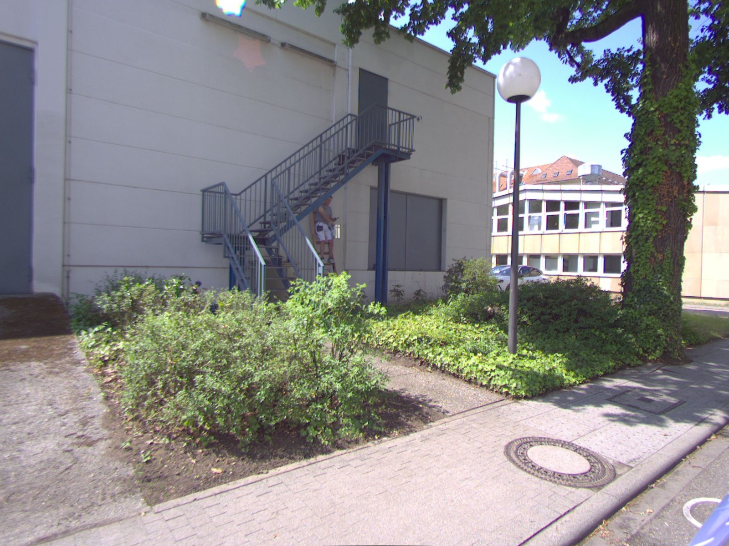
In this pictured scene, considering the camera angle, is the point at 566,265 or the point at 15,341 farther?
the point at 566,265

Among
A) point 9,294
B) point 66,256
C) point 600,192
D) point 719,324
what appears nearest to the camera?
point 9,294

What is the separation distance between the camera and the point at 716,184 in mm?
20771

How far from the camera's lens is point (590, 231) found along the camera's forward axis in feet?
84.1

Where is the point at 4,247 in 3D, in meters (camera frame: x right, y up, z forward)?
(-6.11, 0.42, 7.91)

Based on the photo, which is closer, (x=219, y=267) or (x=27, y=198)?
(x=27, y=198)

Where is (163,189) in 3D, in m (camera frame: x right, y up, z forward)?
(-4.10, 1.66, 9.41)

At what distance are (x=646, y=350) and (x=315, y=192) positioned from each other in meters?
7.62

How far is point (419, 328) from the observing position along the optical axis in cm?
663

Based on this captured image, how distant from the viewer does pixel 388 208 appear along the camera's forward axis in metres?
11.9

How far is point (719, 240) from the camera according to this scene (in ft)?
68.1

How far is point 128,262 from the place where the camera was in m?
9.06

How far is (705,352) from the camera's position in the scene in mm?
7439

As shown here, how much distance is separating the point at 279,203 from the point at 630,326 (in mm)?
6540

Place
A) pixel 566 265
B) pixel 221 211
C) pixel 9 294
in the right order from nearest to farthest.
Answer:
1. pixel 9 294
2. pixel 221 211
3. pixel 566 265

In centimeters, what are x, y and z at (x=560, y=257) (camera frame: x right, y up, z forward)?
(1202, 89, 2722)

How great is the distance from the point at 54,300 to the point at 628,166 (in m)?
9.39

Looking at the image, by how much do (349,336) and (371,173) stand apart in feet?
20.8

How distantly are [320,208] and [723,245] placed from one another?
801 inches

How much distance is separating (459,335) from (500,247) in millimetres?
25184

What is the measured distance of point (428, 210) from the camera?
46.7 feet

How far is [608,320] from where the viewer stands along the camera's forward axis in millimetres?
6710
